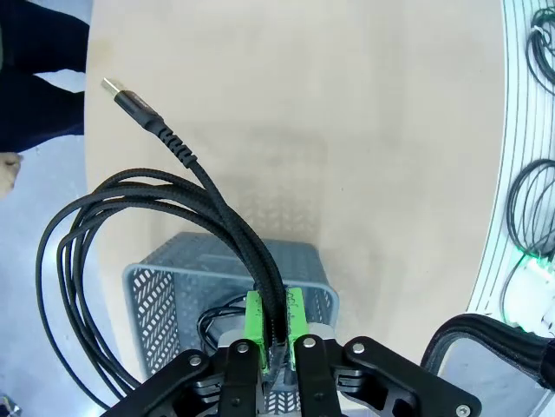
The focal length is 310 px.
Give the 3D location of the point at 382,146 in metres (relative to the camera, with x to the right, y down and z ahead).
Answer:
(0.125, -0.098, 0.371)

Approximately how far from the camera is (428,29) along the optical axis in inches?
12.54

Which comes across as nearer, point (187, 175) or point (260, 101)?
point (260, 101)

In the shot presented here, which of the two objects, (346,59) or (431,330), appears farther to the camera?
(431,330)

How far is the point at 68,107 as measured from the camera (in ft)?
2.19

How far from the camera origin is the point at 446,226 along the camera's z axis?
1.324ft

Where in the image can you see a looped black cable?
(134, 191)

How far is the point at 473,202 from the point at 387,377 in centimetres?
39.6

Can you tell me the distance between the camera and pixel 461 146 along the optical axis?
36.7 cm

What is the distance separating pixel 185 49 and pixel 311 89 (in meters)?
0.17

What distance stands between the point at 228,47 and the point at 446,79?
280 mm

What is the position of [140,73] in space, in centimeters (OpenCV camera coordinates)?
(-18.4, -19.5, 34.3)

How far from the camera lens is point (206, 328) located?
1.451 ft

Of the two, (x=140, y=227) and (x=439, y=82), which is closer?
(x=439, y=82)

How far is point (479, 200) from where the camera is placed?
390mm

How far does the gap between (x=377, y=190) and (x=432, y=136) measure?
10.3 centimetres

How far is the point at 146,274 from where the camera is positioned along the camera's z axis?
0.34m

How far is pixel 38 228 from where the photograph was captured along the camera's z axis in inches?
51.98
